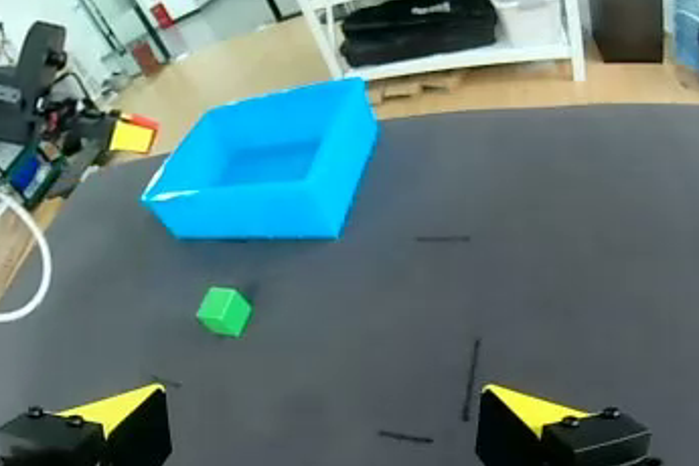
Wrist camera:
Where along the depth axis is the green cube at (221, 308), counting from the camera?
13.8in
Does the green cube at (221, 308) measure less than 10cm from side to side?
Yep
